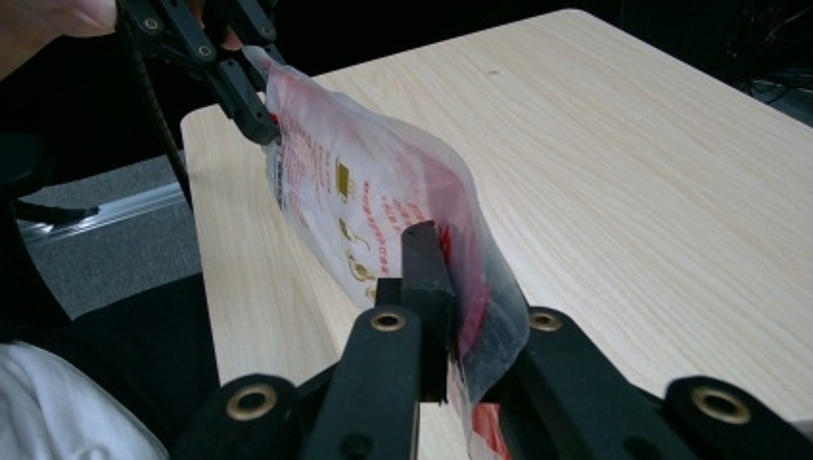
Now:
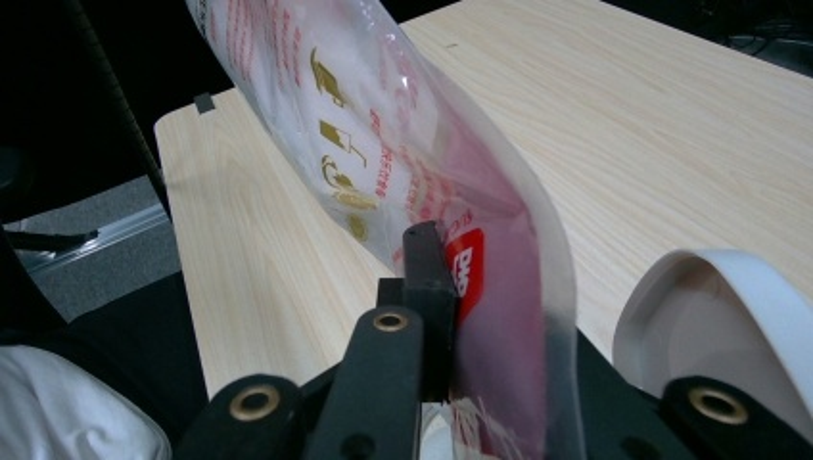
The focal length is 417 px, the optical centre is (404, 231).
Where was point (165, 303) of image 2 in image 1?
[177, 309]
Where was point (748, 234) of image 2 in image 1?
[798, 316]
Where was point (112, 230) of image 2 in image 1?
[113, 209]
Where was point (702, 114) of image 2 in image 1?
[750, 177]
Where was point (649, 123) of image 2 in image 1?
[694, 181]
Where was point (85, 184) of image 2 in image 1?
[91, 160]
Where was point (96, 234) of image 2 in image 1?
[97, 211]
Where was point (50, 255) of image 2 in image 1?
[47, 228]
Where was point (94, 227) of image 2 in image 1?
[95, 203]
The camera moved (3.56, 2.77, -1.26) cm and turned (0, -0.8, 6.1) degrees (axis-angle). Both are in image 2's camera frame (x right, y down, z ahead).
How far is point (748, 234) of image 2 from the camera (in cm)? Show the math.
Match in image 1: (798, 316)
Lens distortion: small
With the camera's turn undone = (798, 316) rotated by (0, 0.8, -6.1) degrees = (816, 274)
Disparity in x = 816 - 748 = 68 px
Pixels from centre = 816 - 404 = 412 px
Depth = (focal length · move right - pixels from centre · move ahead) / disparity = (417 · 3.56 - 412 · (-1.26)) / 68 = (1484.52 - (-519.12)) / 68 = 2003.64 / 68 = 29.5 cm
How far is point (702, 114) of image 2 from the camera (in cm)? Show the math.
Match in image 1: (750, 177)
Lens distortion: small
With the camera's turn undone = (750, 177) rotated by (0, 0.8, -6.1) degrees = (752, 139)
Disparity in x = 752 - 702 = 50 px
Pixels from centre = 752 - 404 = 348 px
Depth = (focal length · move right - pixels from centre · move ahead) / disparity = (417 · 3.56 - 348 · (-1.26)) / 50 = (1484.52 - (-438.48)) / 50 = 1923 / 50 = 38.5 cm
